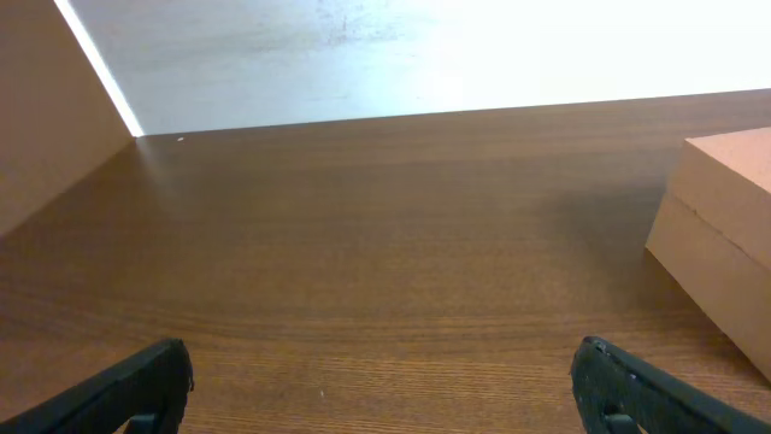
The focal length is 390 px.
The lateral offset of the box seen at (723, 229) from the gripper fingertips is 8.2 inches right.
